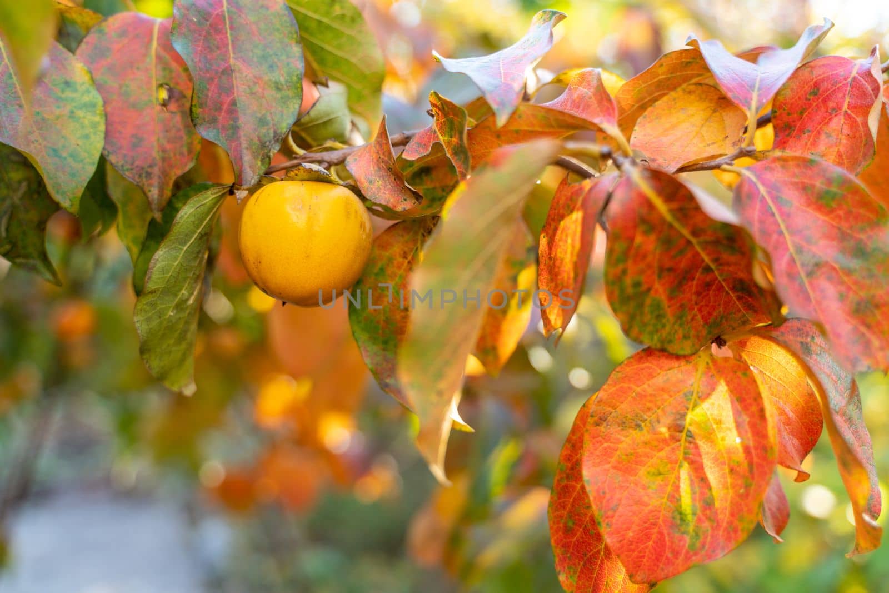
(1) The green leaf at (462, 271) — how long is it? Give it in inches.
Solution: 4.7 inches.
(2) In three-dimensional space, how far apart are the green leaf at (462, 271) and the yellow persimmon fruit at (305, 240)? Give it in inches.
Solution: 4.4 inches.
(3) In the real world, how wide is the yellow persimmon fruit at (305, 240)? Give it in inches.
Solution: 2.3 inches.
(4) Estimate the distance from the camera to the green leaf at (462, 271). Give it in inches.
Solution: 13.3 inches.
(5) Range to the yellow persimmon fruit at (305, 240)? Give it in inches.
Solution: 16.7 inches.
